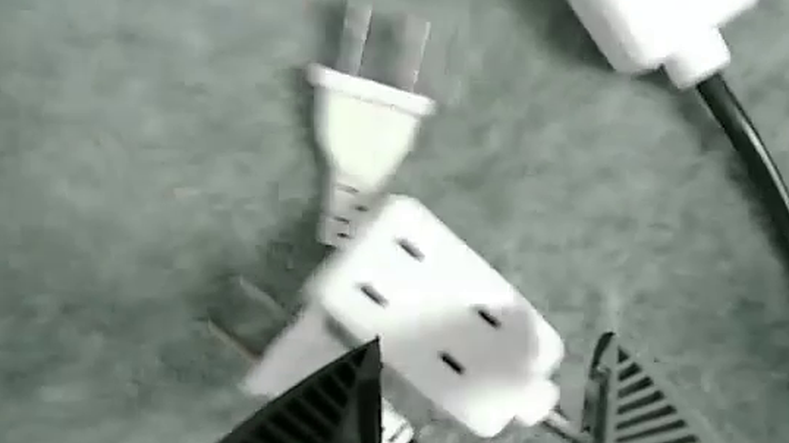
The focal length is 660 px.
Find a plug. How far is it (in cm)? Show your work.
Location: (464, 338)
Edges: (351, 243), (544, 417)
Size in the image = sqrt((544 - 351)^2 + (417 - 243)^2) = 260 px
Physical size ≈ 5.6 cm
Distance from the camera = focal length * physical size / size in the image = 660 * 5.6 / 260 = 14.2 cm
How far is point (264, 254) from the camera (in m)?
0.156
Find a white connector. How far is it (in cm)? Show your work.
Location: (368, 118)
Edges: (316, 126), (419, 120)
Size in the image = sqrt((419 - 316)^2 + (126 - 120)^2) = 103 px
Physical size ≈ 2.3 cm
Distance from the camera = focal length * physical size / size in the image = 660 * 2.3 / 103 = 14.7 cm
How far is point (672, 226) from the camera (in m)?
0.148
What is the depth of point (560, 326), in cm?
15.4
